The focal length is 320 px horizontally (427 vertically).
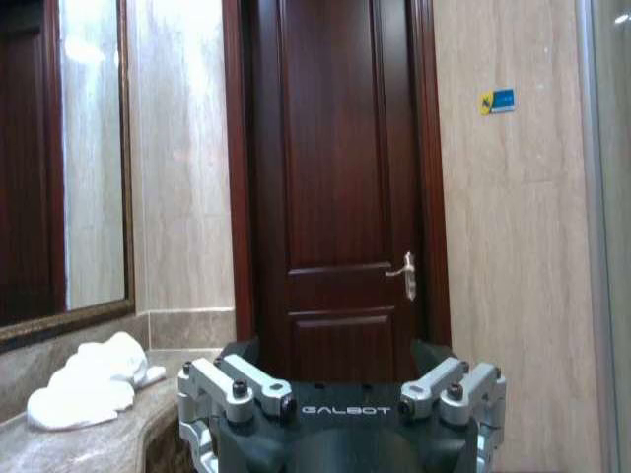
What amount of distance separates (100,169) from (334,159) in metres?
0.98

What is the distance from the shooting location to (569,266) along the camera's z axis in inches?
45.25

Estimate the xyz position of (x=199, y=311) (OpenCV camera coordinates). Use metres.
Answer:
(-0.477, 0.220, 1.271)

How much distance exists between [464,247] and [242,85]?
981mm

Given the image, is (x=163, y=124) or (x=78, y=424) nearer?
(x=78, y=424)

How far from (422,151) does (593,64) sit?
621mm

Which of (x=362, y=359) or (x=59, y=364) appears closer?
(x=59, y=364)

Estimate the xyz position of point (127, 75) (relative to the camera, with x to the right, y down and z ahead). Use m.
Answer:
(-0.763, -0.481, 1.271)

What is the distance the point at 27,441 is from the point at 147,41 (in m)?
1.16

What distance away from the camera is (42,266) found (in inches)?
55.32

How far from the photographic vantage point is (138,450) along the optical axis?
0.64 metres

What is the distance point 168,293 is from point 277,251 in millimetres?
457

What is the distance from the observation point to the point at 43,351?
0.86 metres

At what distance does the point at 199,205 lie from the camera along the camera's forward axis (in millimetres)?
1305

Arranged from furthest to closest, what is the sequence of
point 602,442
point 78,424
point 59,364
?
point 602,442 → point 59,364 → point 78,424

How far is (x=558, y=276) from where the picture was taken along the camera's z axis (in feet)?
3.78

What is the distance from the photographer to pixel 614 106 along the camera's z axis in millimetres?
1136

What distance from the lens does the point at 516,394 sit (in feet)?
3.80

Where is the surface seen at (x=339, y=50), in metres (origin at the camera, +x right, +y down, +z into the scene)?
(0.080, -0.591, 1.361)

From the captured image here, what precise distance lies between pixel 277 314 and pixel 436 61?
0.97 m

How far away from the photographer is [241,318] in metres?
1.25

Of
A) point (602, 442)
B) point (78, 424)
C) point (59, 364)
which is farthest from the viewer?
point (602, 442)

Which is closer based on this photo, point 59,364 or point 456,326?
point 59,364
